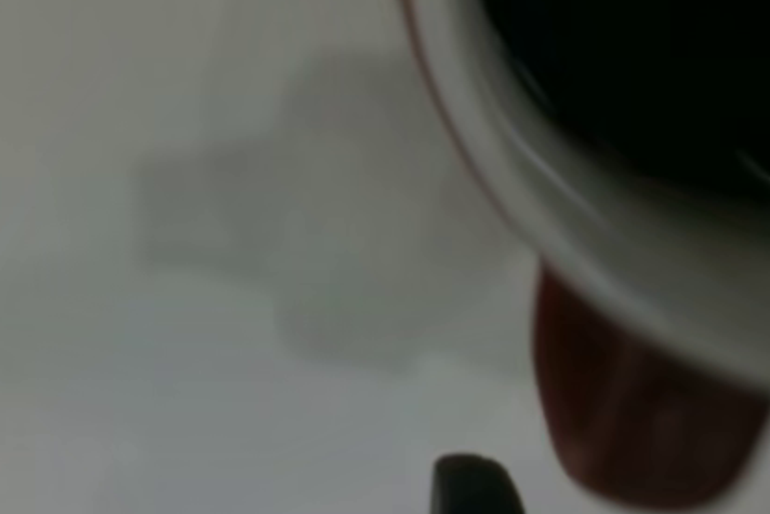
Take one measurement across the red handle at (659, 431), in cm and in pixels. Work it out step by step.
Real size ≈ 4.5 cm
Endpoints: (534, 362), (738, 476)
Apparent size = √((738 - 534)² + (476 - 362)²) = 234 px
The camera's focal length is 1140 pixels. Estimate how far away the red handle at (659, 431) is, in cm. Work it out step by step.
Distance from the camera = focal length · real size / apparent size = 1140 · 4.5 / 234 = 21.9 cm
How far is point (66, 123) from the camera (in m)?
0.210
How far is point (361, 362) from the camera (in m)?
0.223
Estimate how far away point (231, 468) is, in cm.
24.1
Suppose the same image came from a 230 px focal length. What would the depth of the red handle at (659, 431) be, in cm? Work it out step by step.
Distance from the camera = focal length · real size / apparent size = 230 · 4.5 / 234 = 4.4 cm
